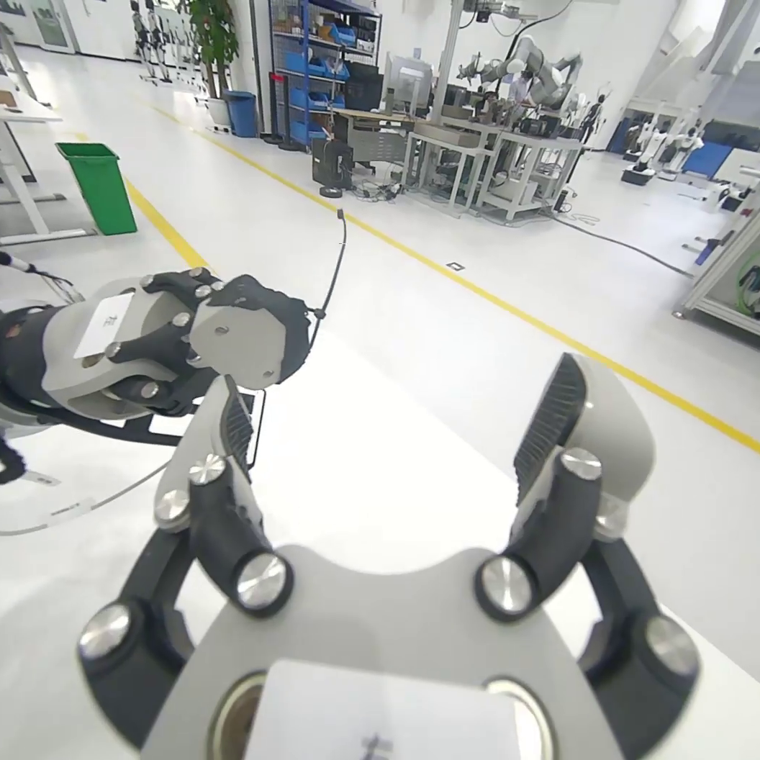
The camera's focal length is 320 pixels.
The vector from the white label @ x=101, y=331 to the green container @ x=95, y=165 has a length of 254.7 cm.
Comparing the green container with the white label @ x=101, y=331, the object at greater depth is the green container.
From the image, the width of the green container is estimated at 24.4 cm.
